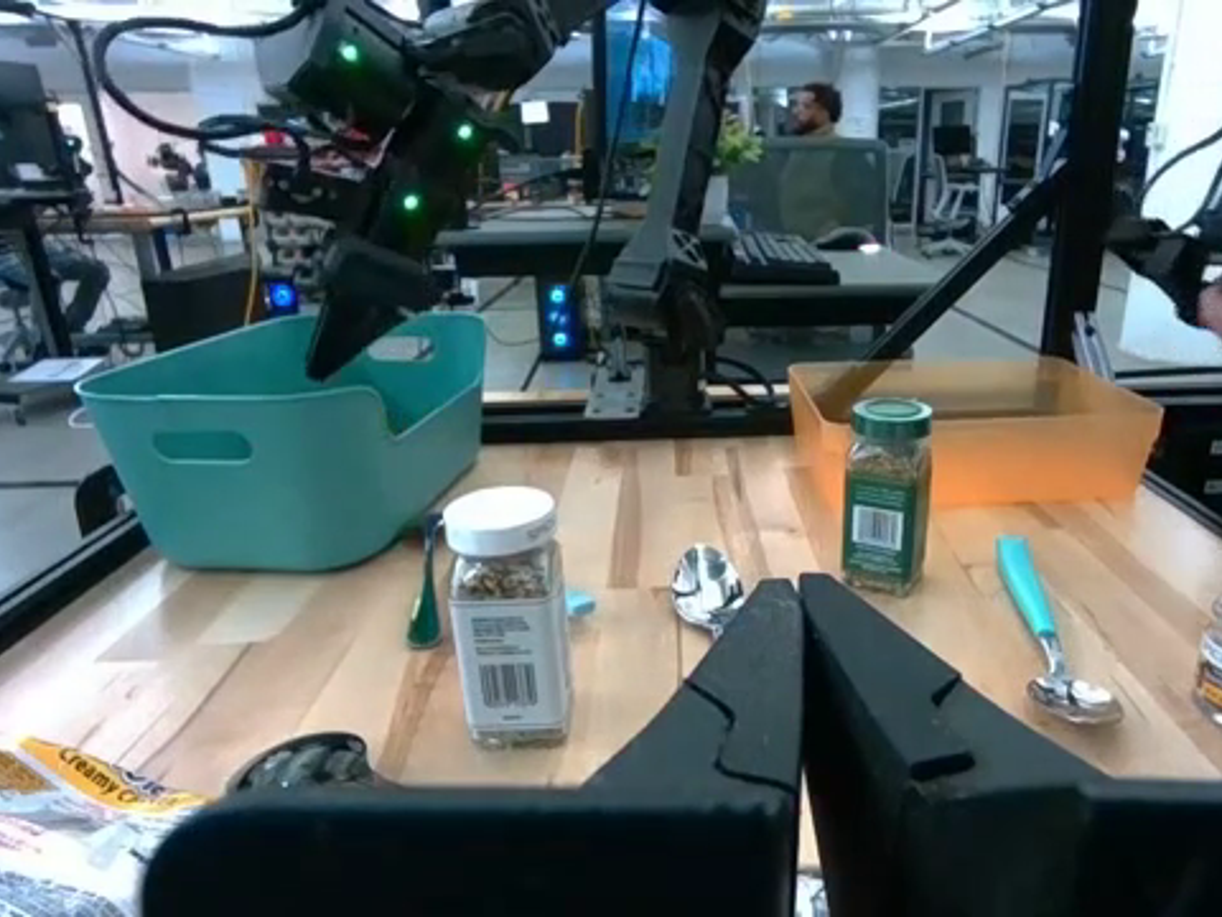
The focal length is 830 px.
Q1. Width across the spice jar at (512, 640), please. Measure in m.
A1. 0.044 meters.

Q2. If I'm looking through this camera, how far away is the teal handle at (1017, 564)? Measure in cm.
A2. 48.3 centimeters.

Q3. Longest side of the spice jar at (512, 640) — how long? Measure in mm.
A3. 110 millimeters.

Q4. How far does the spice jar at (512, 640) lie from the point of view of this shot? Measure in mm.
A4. 341 millimeters.

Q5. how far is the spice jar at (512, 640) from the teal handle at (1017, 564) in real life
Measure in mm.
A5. 297 millimeters.

